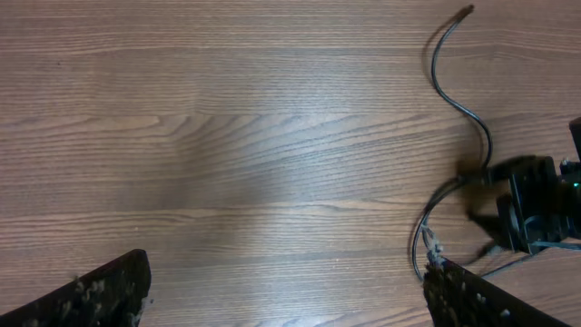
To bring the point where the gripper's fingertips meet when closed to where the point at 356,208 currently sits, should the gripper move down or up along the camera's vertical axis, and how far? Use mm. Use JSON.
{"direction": "down", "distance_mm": 30}

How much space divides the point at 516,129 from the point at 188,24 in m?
0.50

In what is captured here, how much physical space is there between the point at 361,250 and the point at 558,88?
39.3 cm

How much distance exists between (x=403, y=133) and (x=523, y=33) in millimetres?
244

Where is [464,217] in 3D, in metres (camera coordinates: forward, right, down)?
(0.438, 0.258, 0.080)

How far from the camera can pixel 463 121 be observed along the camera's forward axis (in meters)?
0.43

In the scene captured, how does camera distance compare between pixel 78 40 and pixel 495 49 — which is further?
pixel 495 49

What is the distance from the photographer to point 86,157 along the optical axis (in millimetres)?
376

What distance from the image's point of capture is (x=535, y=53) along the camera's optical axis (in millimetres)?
443

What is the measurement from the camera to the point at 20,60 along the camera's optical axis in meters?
0.36

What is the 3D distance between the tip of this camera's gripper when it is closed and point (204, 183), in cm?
32.0

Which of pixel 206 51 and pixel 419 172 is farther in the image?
pixel 419 172

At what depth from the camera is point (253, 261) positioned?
1.327 ft

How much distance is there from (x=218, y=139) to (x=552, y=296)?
564 millimetres

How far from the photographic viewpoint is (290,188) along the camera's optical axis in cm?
40.8

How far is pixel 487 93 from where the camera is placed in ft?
1.43

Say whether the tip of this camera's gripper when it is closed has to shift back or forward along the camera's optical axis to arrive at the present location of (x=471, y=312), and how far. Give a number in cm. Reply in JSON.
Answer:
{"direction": "back", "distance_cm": 2.2}

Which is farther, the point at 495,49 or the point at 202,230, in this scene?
the point at 495,49

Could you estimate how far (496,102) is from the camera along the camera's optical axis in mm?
438

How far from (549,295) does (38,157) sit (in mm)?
760

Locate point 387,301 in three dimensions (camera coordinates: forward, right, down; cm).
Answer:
(42.8, 14.0, 20.0)

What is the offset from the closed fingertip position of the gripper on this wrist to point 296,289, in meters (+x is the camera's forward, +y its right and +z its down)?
(0.317, 0.008, 0.142)

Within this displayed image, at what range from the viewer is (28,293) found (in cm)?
37.2

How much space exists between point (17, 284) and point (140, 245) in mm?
155

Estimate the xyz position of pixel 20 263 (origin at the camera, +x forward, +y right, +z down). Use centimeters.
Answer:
(37.0, -34.3, 12.7)
